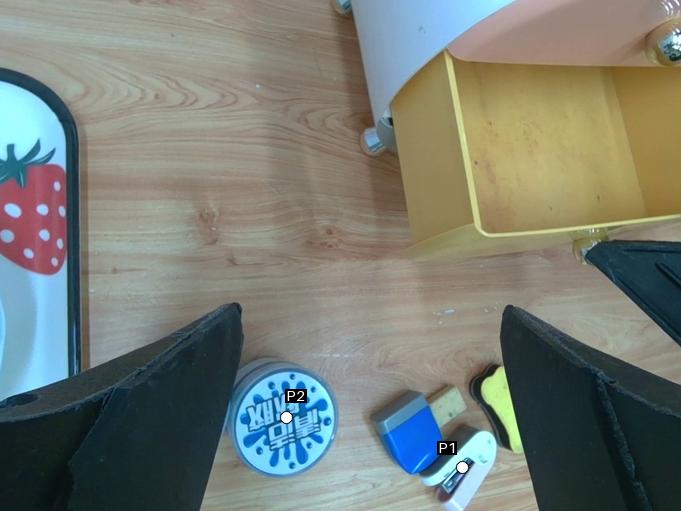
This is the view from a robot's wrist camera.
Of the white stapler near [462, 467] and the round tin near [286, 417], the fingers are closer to the round tin.
